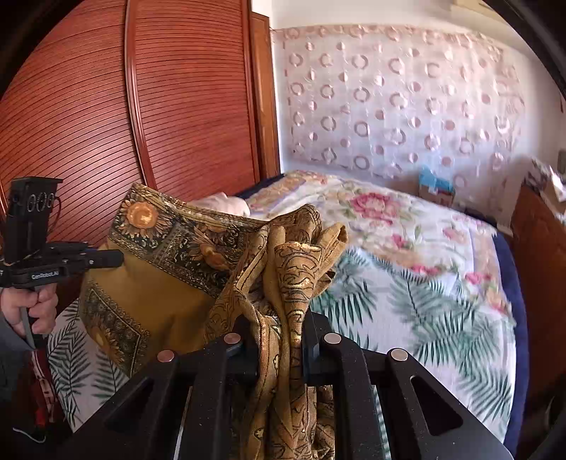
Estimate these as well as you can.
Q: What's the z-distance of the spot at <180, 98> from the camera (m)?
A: around 0.729 metres
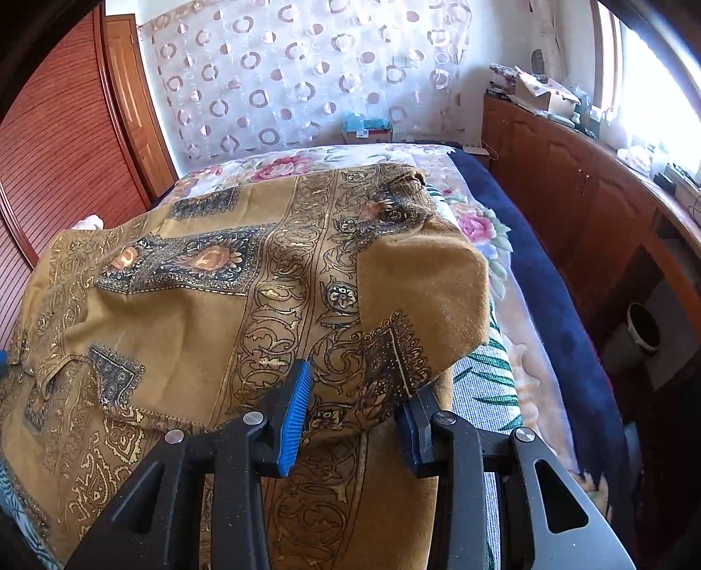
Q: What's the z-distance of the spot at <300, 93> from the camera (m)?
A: around 1.432 metres
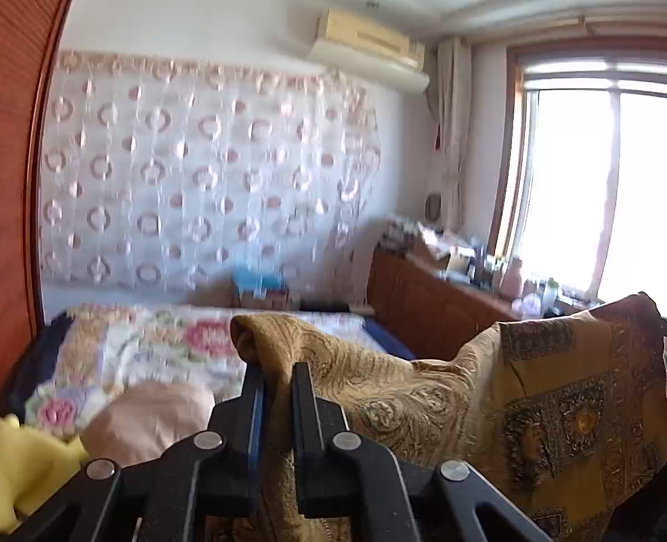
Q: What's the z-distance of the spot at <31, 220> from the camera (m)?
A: around 0.838 metres
